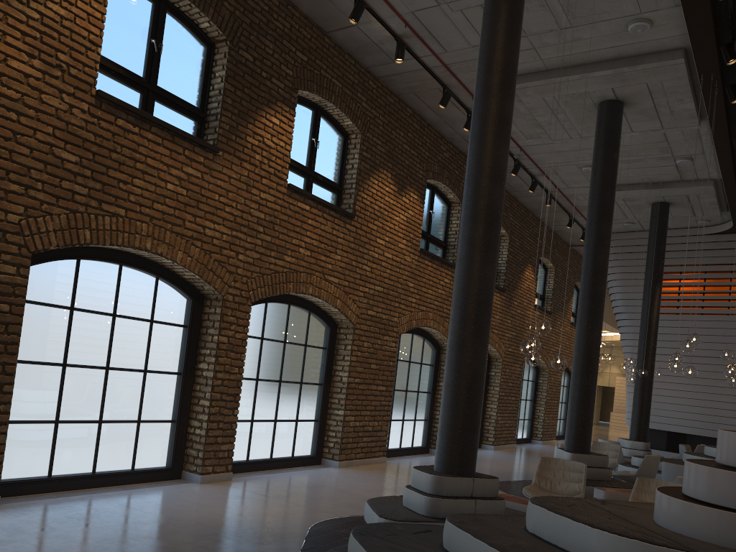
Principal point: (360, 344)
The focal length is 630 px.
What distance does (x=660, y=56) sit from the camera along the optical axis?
8.32 m

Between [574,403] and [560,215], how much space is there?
8481 mm

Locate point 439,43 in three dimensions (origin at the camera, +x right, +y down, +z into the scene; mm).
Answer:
(1088, -4155, 8744)

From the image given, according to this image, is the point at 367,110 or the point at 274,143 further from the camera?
the point at 367,110

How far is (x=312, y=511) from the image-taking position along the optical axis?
6.69 metres

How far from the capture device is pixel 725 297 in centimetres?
1562

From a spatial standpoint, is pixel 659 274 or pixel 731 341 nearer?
pixel 659 274

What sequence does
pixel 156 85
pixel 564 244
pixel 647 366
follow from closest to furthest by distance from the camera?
pixel 156 85 < pixel 647 366 < pixel 564 244

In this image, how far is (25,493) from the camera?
601cm

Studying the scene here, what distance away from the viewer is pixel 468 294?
5667 millimetres

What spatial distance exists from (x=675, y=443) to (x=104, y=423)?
15.2 meters

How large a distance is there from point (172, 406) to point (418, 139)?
21.7 ft

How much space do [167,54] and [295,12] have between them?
2116 millimetres

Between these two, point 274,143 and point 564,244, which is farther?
point 564,244

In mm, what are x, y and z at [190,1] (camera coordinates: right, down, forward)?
(-1840, -3706, 6837)

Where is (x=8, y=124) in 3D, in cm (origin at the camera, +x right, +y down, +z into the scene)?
(-296, -185, 533)

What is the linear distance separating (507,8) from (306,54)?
3515 mm

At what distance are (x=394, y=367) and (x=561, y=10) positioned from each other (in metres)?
5.91

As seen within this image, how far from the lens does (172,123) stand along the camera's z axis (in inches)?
279

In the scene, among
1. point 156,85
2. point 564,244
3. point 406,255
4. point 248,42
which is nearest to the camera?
point 156,85

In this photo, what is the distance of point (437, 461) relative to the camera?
570cm

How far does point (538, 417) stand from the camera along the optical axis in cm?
1881

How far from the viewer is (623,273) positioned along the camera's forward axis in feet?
57.1
